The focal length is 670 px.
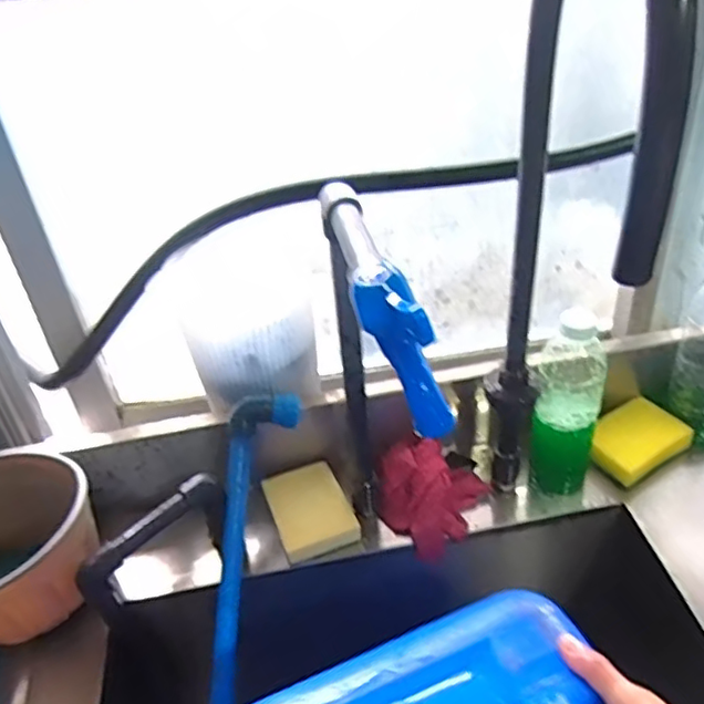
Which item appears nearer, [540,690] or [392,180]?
[540,690]

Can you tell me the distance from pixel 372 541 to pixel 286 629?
0.128 meters

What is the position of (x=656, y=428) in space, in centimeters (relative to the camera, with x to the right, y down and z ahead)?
(33.2, 8.4, 73.2)

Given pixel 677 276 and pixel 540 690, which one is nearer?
pixel 540 690

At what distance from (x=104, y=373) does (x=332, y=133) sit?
0.384m

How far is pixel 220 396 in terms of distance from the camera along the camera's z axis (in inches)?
28.19

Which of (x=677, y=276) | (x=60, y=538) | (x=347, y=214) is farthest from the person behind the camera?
(x=677, y=276)

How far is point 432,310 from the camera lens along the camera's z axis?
819mm

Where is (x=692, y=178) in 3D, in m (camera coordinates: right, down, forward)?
(0.366, -0.186, 0.723)

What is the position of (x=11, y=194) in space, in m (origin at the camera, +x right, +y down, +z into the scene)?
(-0.329, -0.152, 0.650)

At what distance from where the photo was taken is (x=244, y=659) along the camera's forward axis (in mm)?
642

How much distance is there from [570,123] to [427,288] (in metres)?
0.240

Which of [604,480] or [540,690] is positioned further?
[604,480]

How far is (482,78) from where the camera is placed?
65.8 centimetres

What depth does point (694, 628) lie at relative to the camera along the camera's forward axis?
0.581 m

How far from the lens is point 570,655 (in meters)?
0.475

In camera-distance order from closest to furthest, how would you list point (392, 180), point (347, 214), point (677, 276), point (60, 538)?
1. point (347, 214)
2. point (60, 538)
3. point (392, 180)
4. point (677, 276)

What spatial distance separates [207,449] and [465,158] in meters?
0.410

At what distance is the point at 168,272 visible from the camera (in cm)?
67.5

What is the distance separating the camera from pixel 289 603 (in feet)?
2.181

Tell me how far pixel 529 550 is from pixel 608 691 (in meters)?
0.226

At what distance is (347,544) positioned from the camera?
67.2 cm

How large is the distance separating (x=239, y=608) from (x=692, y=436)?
506mm
